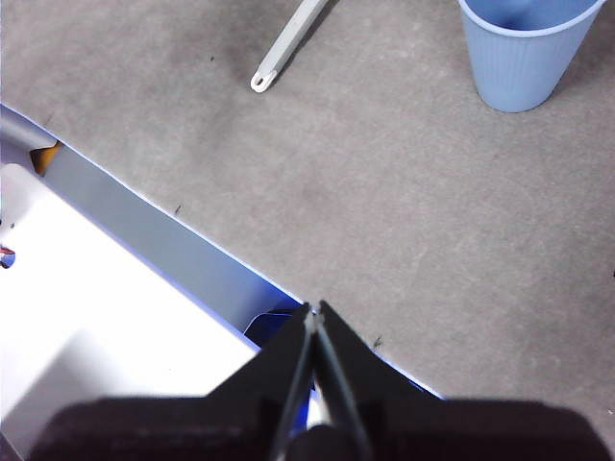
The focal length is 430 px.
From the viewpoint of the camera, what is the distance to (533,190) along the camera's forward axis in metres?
0.308

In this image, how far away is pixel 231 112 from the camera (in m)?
0.409

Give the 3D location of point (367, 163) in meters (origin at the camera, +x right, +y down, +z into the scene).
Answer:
(0.043, -0.054, 0.354)

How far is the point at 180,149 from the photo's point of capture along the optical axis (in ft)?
1.365

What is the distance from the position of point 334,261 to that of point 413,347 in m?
0.086

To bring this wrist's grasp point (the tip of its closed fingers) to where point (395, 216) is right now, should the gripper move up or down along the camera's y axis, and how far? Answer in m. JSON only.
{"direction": "up", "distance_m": 0.036}

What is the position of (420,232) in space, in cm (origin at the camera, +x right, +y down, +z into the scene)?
(7.9, 0.3, 32.6)

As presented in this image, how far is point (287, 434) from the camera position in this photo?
8.4 cm

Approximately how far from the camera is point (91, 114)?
1.519ft

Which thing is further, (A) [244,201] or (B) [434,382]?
(A) [244,201]

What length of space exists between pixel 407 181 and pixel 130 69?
32.5 centimetres

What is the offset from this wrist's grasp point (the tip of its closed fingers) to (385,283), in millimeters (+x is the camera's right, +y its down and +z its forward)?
(53, 15, 190)

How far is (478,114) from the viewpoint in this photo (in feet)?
1.101

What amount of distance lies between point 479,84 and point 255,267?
222 millimetres

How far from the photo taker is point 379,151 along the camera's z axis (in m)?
0.353

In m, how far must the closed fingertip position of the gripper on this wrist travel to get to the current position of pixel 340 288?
0.202

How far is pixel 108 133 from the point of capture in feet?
1.471

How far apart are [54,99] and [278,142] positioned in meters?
0.287

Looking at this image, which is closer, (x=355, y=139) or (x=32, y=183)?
(x=355, y=139)

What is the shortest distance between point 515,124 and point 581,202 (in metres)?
0.074

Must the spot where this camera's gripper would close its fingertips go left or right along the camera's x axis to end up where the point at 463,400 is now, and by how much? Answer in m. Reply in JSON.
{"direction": "right", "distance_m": 0.020}

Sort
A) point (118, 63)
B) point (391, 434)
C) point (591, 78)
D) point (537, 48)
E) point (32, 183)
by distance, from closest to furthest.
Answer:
1. point (391, 434)
2. point (537, 48)
3. point (591, 78)
4. point (118, 63)
5. point (32, 183)

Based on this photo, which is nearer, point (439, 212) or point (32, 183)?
point (439, 212)

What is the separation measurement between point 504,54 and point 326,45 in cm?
18.3

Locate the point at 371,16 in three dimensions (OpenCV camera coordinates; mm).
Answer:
(50, -190, 389)

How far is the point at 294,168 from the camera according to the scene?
0.373m

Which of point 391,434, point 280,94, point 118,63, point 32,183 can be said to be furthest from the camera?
point 32,183
